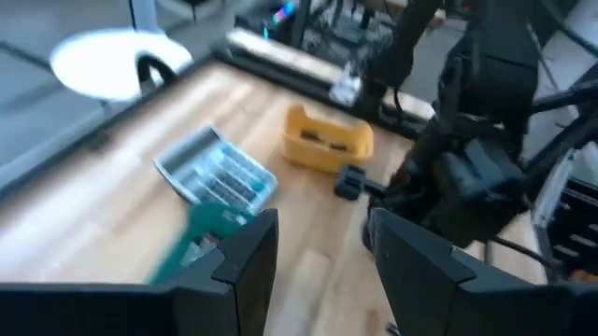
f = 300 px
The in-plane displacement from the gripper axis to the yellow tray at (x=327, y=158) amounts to 3.1 centimetres to the right and 9.3 centimetres down.
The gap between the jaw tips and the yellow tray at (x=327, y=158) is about 38.5 centimetres.
